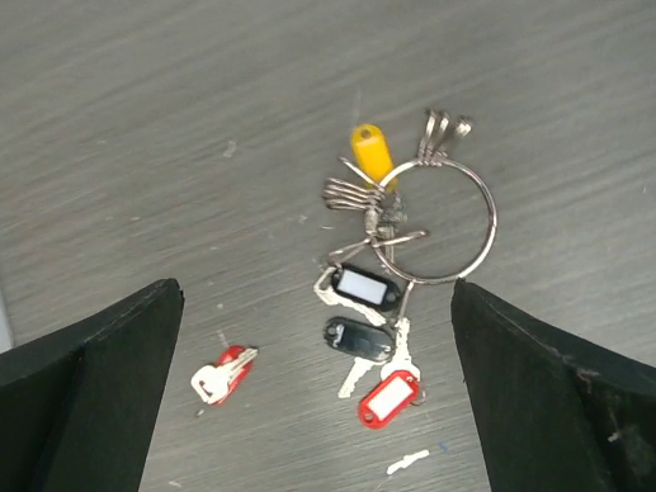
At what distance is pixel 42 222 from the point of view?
378mm

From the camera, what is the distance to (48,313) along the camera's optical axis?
0.379 meters

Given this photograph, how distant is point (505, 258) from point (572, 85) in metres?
0.118

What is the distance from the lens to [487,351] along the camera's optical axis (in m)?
0.120

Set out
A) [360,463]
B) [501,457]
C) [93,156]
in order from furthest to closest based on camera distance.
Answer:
1. [93,156]
2. [360,463]
3. [501,457]

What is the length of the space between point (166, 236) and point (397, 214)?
0.548 feet

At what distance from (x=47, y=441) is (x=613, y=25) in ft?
1.193

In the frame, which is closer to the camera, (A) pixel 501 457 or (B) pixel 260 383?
(A) pixel 501 457

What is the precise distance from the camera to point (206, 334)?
35.8cm

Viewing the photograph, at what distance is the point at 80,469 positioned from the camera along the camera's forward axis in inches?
3.55

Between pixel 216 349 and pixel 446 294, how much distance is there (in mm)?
165

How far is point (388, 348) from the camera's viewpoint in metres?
0.335

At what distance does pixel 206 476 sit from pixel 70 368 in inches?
12.36

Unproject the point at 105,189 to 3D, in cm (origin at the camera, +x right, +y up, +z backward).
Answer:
(-16.6, 4.2, -36.9)

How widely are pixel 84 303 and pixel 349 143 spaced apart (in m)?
0.232

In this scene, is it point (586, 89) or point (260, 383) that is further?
point (260, 383)

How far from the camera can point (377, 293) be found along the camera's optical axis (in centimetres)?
33.4

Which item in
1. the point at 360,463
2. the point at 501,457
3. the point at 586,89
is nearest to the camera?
the point at 501,457

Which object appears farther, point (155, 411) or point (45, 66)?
point (45, 66)

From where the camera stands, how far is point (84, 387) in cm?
9.1

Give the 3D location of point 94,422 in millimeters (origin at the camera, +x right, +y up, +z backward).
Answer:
(-45, -34, -95)

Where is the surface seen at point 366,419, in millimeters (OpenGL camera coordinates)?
(26, -117, -341)

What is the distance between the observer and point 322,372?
1.133 feet
